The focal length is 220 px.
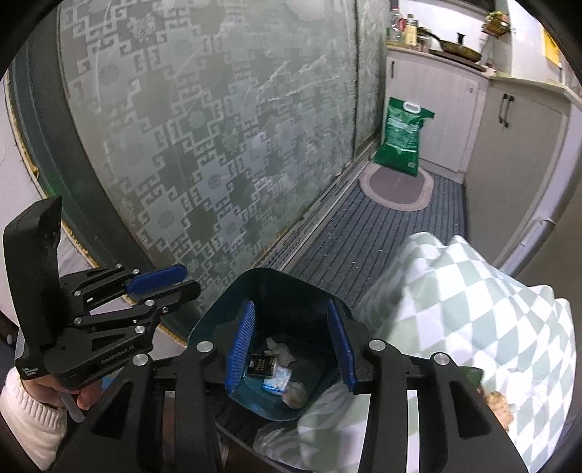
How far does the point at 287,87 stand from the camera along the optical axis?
40.2cm

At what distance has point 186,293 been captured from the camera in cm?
16.3

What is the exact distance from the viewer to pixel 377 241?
2.613ft

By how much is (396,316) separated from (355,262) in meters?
0.61

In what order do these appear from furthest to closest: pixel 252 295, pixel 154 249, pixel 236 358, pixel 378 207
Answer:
1. pixel 378 207
2. pixel 252 295
3. pixel 154 249
4. pixel 236 358

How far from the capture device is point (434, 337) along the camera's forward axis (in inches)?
5.27

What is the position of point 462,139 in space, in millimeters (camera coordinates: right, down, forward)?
(971, -600, 869)

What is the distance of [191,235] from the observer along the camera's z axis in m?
0.37

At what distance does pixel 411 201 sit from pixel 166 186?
101.7cm

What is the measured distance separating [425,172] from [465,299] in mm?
1274

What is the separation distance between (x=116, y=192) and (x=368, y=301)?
366mm

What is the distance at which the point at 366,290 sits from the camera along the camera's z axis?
0.67 metres

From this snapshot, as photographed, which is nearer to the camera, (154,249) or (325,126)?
(154,249)

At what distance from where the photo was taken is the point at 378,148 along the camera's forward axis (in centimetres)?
118.4

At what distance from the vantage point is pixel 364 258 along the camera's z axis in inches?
29.49

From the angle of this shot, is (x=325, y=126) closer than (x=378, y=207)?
Yes

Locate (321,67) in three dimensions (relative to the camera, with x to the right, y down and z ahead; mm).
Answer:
(85, -486, 462)

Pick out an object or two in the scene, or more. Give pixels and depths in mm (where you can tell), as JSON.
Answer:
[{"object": "patterned glass sliding door", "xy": [218, 127]}, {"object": "black packet", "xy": [262, 366], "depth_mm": 497}, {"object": "green sack", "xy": [402, 135], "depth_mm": 1006}, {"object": "blue-white wrapper", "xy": [278, 380], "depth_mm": 480}, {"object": "dark teal trash bin", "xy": [212, 326]}, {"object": "green-and-white checked cloth", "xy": [473, 302], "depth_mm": 140}]
